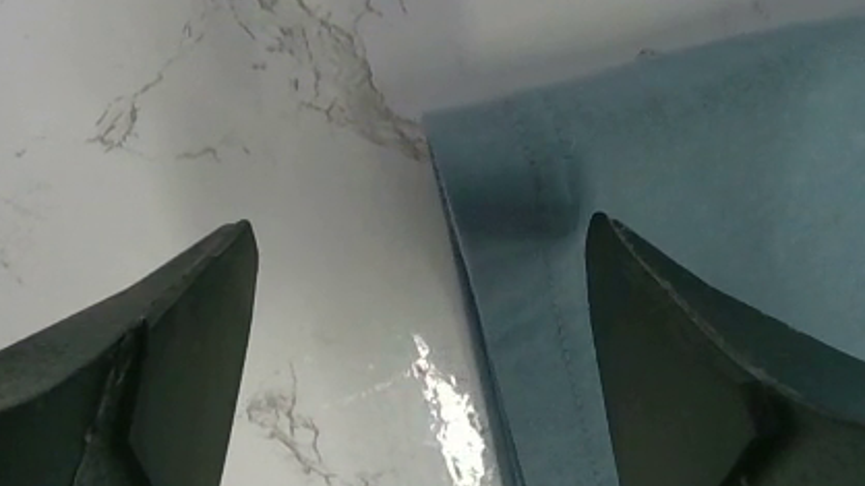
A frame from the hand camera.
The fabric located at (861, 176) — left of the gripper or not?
No
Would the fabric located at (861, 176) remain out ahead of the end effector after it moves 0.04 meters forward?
No
